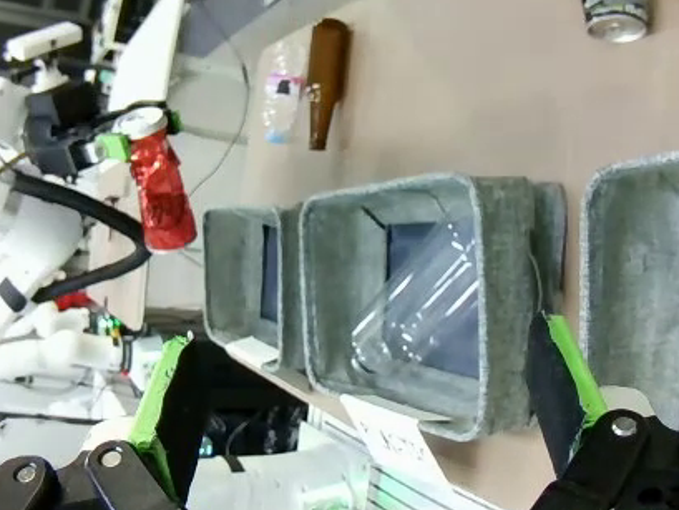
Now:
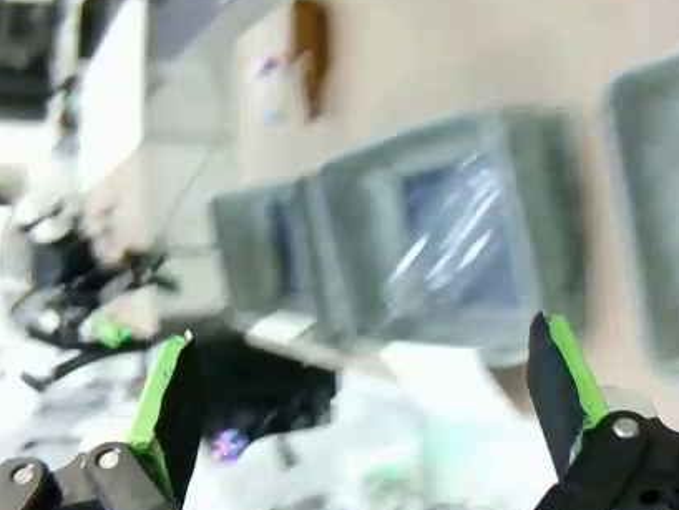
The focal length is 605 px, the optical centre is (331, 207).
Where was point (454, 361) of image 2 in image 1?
[406, 421]
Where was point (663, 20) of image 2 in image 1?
[672, 110]
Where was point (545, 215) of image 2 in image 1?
[514, 294]
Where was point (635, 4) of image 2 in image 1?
[646, 88]
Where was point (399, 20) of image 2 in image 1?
[414, 63]
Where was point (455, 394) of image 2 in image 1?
[400, 454]
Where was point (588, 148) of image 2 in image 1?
[573, 231]
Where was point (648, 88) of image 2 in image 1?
[636, 186]
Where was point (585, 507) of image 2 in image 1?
on the gripper
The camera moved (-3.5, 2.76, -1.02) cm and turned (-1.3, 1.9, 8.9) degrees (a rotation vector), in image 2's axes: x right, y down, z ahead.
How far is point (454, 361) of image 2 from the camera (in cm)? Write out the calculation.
Same point in image 1: (406, 421)
Lens distortion: too large to triangulate
Estimated depth ≈ 49.7 cm
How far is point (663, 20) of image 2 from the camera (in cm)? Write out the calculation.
Same point in image 1: (672, 110)
Lens distortion: too large to triangulate
Estimated depth ≈ 39.1 cm
